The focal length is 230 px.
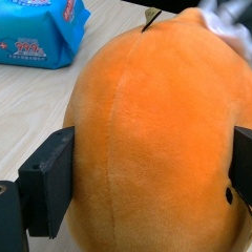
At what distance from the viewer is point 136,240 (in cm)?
7.2

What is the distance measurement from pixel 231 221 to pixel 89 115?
0.06m

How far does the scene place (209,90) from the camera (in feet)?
0.28

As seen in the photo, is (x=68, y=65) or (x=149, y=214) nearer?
(x=149, y=214)

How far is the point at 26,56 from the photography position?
9.31 inches

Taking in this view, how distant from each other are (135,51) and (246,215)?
7.4 cm

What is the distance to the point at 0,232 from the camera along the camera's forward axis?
48 mm

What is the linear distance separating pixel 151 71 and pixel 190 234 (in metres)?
0.06

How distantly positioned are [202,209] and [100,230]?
35 mm

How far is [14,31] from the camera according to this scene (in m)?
0.22

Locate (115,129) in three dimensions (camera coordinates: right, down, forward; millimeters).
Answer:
(-3, 1, 76)

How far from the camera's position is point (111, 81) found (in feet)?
0.27

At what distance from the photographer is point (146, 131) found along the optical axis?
0.07 metres

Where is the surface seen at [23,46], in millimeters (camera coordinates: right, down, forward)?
(-101, -79, 229)

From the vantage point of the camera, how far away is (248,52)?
128 millimetres

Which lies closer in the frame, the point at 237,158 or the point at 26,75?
the point at 237,158

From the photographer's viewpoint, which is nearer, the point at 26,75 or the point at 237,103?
the point at 237,103
